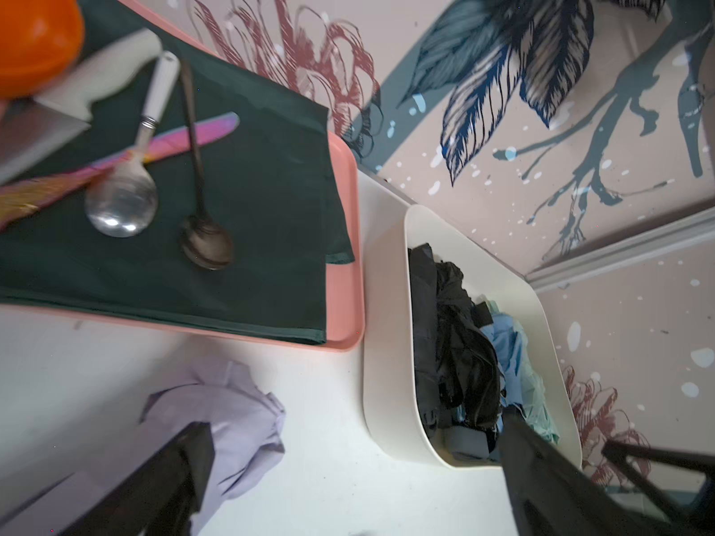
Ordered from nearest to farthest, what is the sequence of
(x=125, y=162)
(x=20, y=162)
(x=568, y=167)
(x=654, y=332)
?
(x=20, y=162) < (x=125, y=162) < (x=568, y=167) < (x=654, y=332)

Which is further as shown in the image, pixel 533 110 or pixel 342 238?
pixel 533 110

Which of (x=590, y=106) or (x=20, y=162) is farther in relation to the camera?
(x=590, y=106)

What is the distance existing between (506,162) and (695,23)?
0.243 meters

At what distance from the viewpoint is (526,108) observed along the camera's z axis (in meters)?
0.439

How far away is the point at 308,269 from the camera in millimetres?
294

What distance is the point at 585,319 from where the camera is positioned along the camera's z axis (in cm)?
72.1

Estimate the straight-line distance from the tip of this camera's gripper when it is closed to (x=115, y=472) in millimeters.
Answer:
128

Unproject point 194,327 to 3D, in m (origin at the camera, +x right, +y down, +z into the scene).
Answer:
(-0.116, 0.039, 0.214)

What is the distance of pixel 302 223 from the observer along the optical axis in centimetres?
30.9

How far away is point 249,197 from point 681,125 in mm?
654

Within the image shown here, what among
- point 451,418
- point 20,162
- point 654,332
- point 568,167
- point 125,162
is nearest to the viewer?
point 20,162

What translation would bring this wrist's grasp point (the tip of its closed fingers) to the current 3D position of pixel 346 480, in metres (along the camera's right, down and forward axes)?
(-0.010, 0.121, 0.165)

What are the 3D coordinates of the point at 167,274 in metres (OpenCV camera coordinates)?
(-0.136, 0.004, 0.215)

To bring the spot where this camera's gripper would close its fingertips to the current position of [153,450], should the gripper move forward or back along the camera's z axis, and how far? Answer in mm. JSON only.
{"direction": "forward", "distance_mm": 53}

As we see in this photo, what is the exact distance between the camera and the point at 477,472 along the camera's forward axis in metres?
0.381

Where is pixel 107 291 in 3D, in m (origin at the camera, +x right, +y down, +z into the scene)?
(-0.158, 0.013, 0.190)

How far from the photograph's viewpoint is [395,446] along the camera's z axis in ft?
0.857

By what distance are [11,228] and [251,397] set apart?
163 millimetres

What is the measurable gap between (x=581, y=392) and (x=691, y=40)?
24.66 inches

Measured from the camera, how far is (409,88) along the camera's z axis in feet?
1.319

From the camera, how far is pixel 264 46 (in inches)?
13.63

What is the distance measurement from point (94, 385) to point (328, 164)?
288 mm

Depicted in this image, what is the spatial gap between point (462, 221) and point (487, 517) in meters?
0.460

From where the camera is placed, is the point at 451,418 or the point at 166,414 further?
the point at 451,418

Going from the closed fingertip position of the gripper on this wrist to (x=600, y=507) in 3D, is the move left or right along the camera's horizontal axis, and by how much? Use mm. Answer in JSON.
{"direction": "right", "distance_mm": 50}

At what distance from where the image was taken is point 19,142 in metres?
0.182
